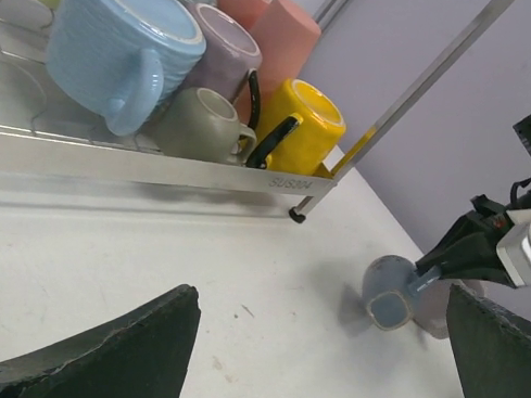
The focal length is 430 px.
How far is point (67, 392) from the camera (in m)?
0.075
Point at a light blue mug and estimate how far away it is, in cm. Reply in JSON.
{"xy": [126, 42], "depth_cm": 29.3}
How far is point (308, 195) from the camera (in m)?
0.493
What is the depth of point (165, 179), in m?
0.334
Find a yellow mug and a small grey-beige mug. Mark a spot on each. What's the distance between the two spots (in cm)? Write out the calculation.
Yellow mug: pixel (298, 101), depth ≈ 40.9 cm
Small grey-beige mug: pixel (199, 128), depth ≈ 34.3 cm
Difference in the image plane ≈ 8.7 cm
Depth difference = 40.9 - 34.3 = 6.6 cm
Total distance = √(difference in the image plane² + depth difference²) = √(8.7² + 6.6²) = 10.9 cm
